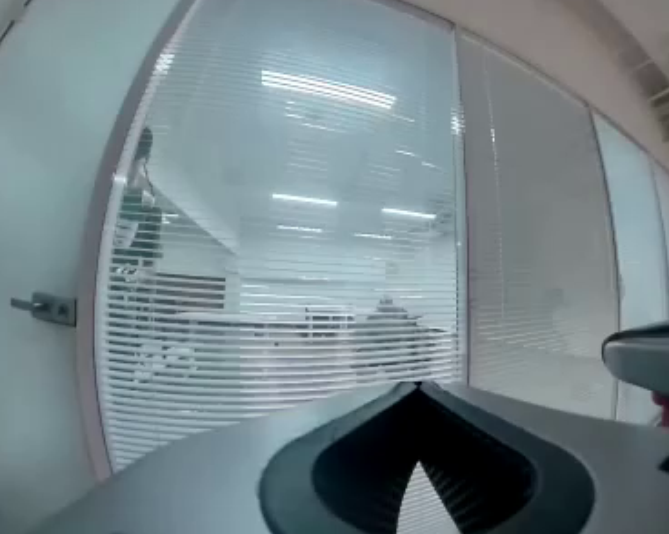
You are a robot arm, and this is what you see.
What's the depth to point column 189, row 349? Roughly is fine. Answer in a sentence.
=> Point column 189, row 349 has a depth from the camera of 66 centimetres.
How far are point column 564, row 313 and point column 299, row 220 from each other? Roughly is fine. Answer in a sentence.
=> The straight-line distance between point column 564, row 313 and point column 299, row 220 is 105 centimetres.
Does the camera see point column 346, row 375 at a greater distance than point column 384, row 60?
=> No
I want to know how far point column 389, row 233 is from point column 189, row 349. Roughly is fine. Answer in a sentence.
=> As the crow flies, point column 389, row 233 to point column 189, row 349 is 60 centimetres.
